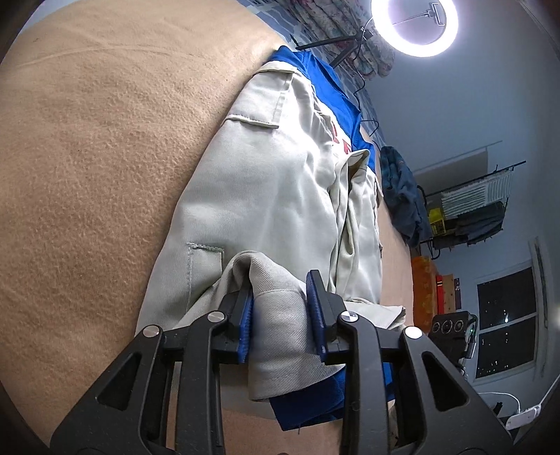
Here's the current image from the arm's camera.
how far away is the spot at x=265, y=263 from the camera in this shot
=> Somewhere near 0.103 metres.
is the spot at x=231, y=232 further away than 0.09 metres from cam
Yes or no?
=> yes
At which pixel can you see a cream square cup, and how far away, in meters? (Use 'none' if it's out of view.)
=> none
Where in the image do you see a dark garment, and how far from the camera (in meters)? (Use 'none' if it's out of view.)
=> x=402, y=195, 0.478 metres
Give a pixel on any jacket, and its distance along the optical axis in meters. (Use 'none' if it's out of view.)
=> x=273, y=182, 0.144 metres
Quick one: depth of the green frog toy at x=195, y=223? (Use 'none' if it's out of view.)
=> none
